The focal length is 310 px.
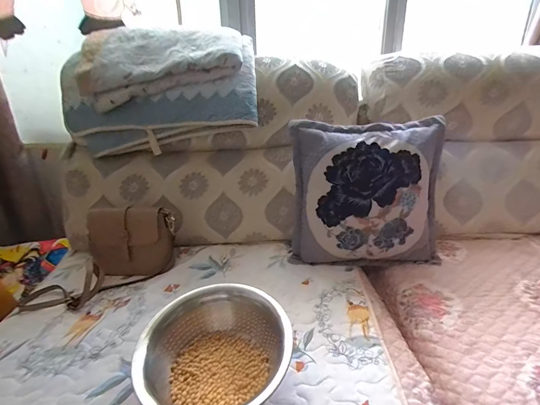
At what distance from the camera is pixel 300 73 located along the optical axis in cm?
93.5

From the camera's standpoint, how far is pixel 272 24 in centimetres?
128.8

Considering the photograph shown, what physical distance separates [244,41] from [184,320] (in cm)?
82.3

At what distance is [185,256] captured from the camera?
90.6 cm

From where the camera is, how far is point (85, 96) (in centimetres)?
93.2

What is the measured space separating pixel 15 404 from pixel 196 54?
85.8cm

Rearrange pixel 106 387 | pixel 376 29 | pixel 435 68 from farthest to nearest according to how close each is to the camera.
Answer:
pixel 376 29 > pixel 435 68 > pixel 106 387

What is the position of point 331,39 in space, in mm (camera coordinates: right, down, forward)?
(280, -736, 1413)

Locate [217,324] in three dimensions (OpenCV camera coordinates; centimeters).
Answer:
(-10.7, 25.0, 63.8)

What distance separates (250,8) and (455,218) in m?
1.054

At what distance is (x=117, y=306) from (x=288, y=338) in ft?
1.457

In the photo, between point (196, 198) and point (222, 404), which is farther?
point (196, 198)

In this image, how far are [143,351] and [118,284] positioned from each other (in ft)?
1.213

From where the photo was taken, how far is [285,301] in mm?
718

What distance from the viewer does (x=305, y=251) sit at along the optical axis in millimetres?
859

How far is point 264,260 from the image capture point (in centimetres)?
86.2

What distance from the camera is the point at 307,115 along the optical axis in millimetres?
935

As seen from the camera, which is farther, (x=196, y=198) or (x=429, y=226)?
(x=196, y=198)

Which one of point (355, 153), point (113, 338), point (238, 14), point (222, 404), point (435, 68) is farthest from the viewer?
point (238, 14)

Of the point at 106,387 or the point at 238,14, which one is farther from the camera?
the point at 238,14

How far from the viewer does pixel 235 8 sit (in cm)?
122.7

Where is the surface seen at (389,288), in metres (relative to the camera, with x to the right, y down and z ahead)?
(0.313, 0.226, 0.816)

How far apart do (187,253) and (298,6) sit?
1.123 m
